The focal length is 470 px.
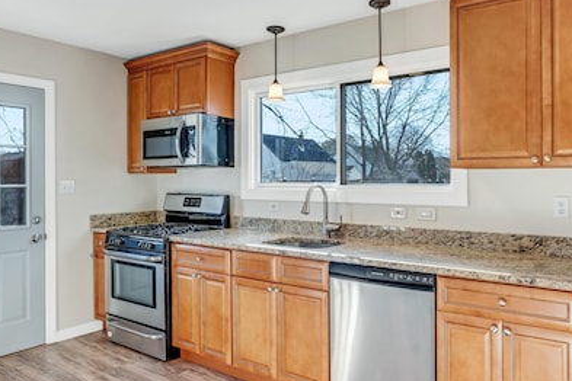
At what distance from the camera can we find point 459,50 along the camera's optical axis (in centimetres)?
245

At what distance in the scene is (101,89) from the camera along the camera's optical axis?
171 inches

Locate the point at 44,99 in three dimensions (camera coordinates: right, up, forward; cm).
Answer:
(-187, 69, 399)

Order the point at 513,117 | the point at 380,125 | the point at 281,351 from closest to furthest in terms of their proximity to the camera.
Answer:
the point at 513,117 → the point at 281,351 → the point at 380,125

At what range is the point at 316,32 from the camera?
3.53 meters

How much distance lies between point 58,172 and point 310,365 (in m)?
2.67

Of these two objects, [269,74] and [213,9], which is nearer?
[213,9]

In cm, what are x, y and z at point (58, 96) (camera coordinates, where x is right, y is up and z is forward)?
(-179, 73, 407)

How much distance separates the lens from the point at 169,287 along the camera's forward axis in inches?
137

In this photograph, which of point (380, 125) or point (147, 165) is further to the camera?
point (147, 165)

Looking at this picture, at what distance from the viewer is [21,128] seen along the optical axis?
3868 millimetres

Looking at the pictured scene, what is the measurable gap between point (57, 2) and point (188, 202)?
69.2 inches

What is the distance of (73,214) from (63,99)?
93 centimetres

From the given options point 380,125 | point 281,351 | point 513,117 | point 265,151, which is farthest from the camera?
point 265,151

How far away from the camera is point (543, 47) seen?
2.18 meters

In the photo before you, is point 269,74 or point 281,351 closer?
point 281,351

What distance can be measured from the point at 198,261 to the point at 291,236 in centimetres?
69

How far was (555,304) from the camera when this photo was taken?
5.90 ft

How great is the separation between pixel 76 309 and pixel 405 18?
3.46 meters

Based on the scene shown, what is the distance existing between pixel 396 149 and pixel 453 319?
141 cm

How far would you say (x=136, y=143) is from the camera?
4.45 m

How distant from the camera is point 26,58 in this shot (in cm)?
390

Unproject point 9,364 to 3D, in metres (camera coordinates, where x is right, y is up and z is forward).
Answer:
(-1.97, -1.26, 3.52)
